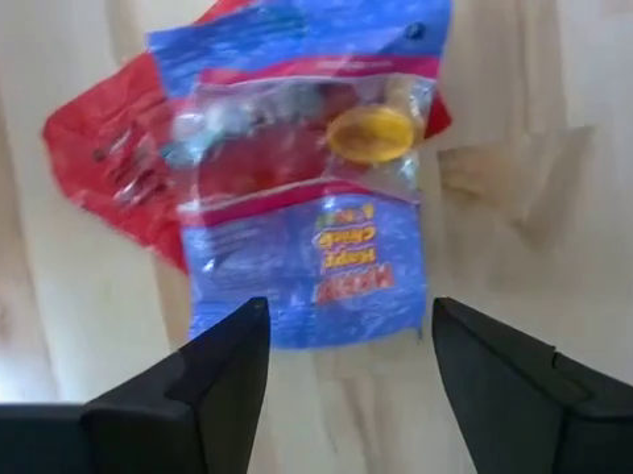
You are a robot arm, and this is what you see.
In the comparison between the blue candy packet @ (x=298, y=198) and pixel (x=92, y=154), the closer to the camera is the blue candy packet @ (x=298, y=198).
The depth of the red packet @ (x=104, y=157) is 12.8 cm.
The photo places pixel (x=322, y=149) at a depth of 10.1 cm.
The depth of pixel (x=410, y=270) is 10.5 cm.
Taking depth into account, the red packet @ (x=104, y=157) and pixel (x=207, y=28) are 5.6 cm apart.
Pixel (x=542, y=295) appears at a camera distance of 11.8 cm.
